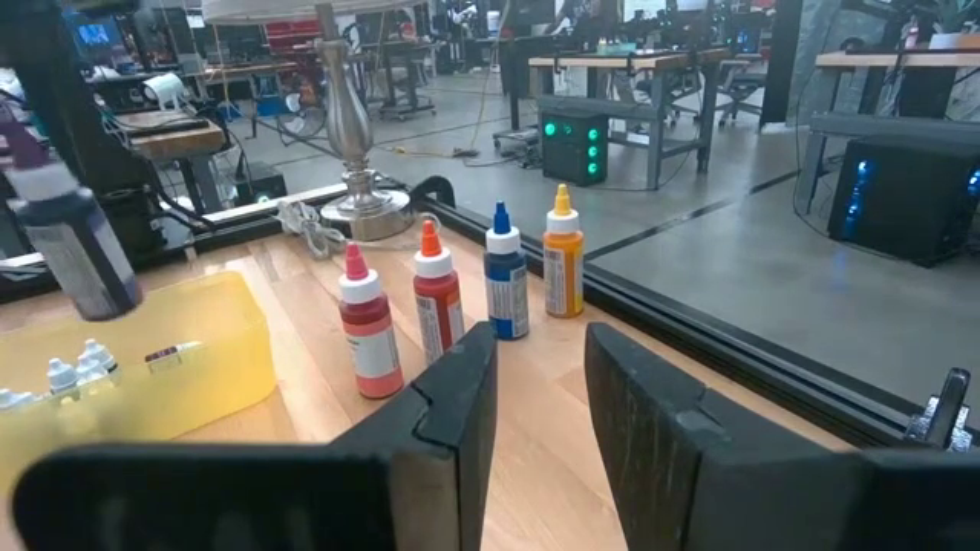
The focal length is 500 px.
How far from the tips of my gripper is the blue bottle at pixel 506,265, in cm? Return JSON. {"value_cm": 29.2}
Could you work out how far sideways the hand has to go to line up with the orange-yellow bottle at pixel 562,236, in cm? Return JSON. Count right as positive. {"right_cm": 5.4}
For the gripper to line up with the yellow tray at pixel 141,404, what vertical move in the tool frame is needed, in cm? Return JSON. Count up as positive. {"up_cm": -13.8}
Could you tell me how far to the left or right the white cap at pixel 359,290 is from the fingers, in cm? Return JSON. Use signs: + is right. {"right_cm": -9.7}
